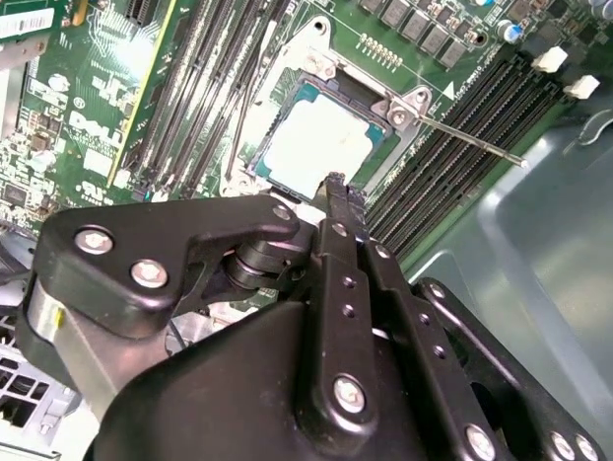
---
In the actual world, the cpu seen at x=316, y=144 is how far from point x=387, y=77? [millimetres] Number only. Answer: 44
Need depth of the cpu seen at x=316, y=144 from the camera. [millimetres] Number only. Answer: 188
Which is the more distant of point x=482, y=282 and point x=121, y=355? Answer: point x=482, y=282
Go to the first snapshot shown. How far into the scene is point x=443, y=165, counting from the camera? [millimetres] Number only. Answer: 197
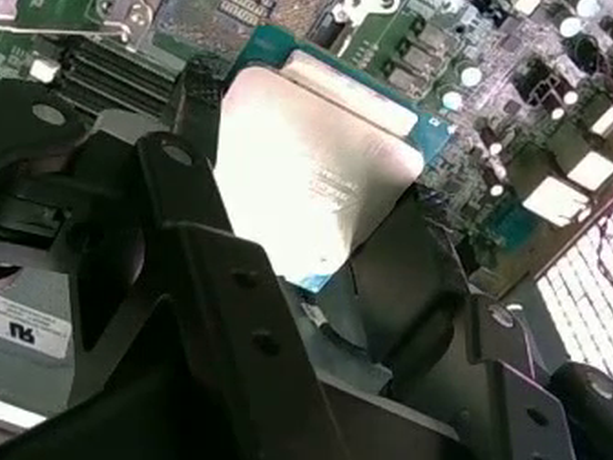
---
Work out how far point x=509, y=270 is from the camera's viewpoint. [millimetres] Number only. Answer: 337
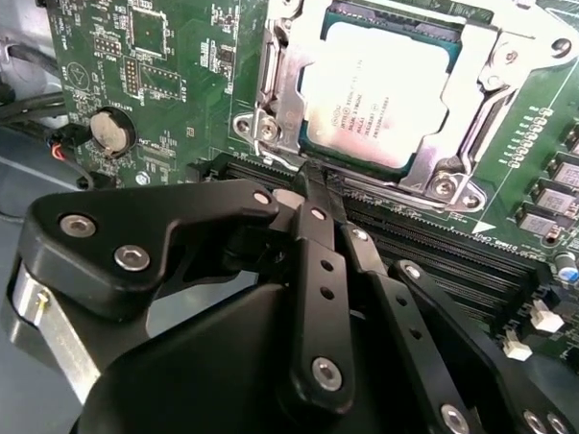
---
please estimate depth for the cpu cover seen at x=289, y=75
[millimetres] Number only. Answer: 132
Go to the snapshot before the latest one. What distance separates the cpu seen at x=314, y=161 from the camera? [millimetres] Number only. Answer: 146
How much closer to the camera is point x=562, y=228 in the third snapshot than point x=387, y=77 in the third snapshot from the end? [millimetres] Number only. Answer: 40
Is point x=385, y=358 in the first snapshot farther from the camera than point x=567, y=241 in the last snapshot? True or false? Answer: false
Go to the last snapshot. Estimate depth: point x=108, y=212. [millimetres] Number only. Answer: 78
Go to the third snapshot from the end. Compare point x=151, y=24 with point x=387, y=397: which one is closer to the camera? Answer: point x=387, y=397
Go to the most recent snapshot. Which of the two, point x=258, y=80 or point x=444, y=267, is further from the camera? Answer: point x=444, y=267
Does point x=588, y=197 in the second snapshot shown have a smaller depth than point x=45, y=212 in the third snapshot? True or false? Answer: false
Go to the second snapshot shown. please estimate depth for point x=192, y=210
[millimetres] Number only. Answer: 96
